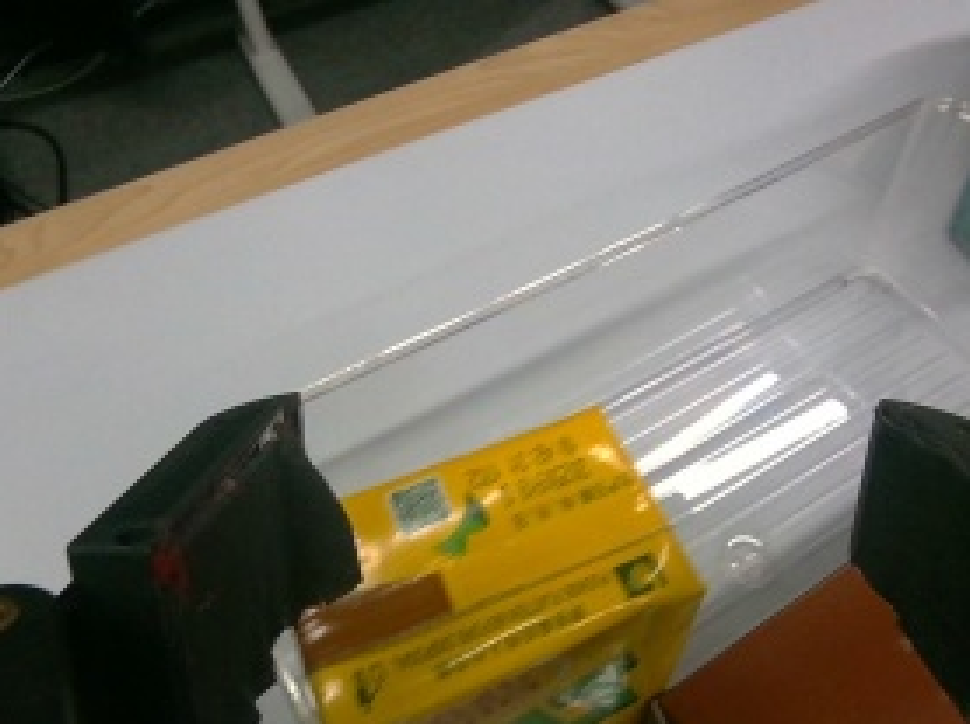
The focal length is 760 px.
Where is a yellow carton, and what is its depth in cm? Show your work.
Position in the image: (492, 659)
Edges: (316, 687), (680, 551)
Span in the image = √((680 - 316)² + (687 - 551)²) = 389 px
Actual span ≈ 6.1 cm
Depth = focal length · actual span / span in the image = 760 · 6.1 / 389 = 11.9 cm
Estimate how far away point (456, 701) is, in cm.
11.7
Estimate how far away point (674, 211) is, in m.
0.340
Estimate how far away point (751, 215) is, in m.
0.336
